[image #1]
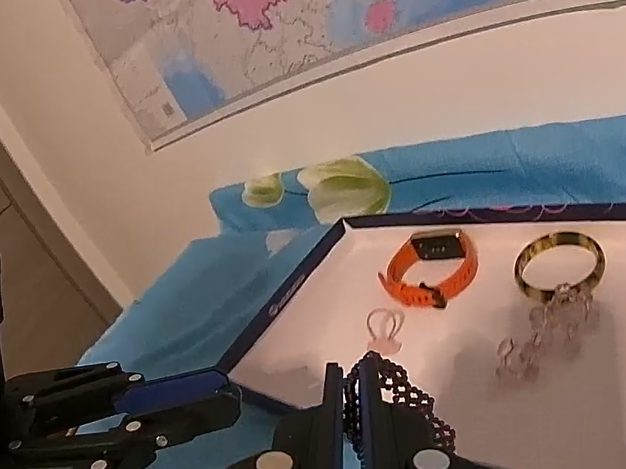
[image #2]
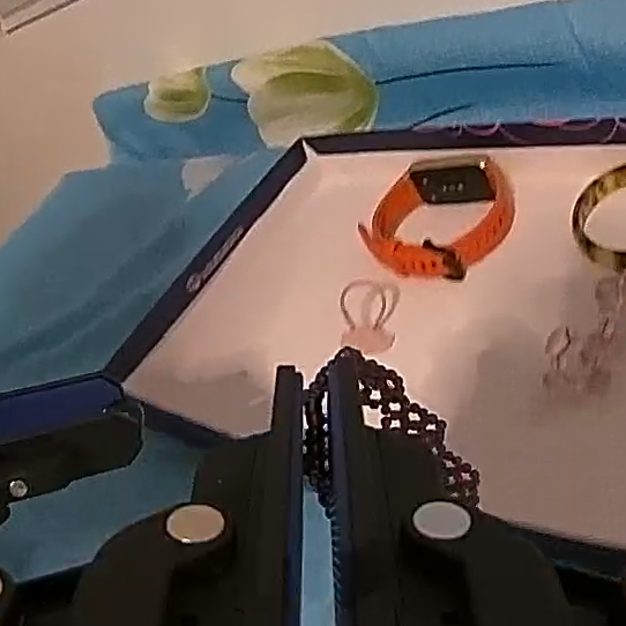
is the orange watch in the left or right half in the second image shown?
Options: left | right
right
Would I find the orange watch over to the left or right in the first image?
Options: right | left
right
